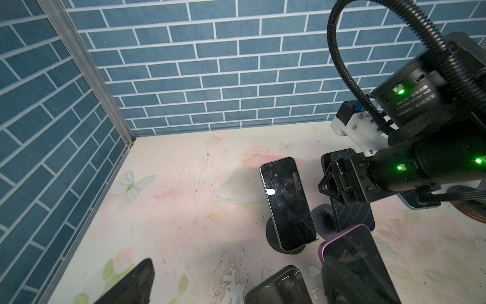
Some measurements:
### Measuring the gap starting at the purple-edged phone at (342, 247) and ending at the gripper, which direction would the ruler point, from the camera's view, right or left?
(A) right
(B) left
B

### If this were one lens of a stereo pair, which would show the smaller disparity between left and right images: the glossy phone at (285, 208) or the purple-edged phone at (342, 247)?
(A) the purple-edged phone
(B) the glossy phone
B

